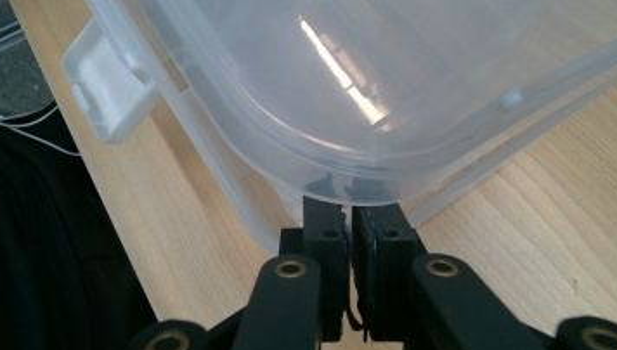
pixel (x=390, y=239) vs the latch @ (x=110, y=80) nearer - pixel (x=390, y=239)
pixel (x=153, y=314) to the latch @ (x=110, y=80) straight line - 17.2 centimetres
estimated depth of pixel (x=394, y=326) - 7.8 centimetres
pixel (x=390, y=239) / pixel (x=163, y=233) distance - 20.6 centimetres
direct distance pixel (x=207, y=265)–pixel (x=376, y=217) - 17.7 centimetres
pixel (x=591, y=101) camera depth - 26.1 centimetres
